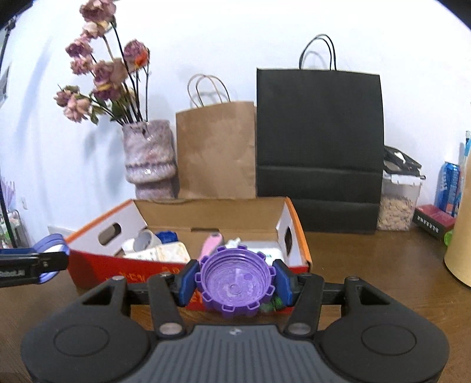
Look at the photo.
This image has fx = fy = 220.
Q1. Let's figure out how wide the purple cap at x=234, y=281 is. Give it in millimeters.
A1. ~41 mm

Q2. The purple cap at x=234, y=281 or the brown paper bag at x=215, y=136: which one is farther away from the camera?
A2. The brown paper bag

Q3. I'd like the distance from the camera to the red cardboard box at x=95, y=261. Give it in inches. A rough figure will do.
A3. ~9 in

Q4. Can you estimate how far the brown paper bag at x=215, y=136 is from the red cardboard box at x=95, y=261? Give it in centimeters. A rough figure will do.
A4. ~36 cm

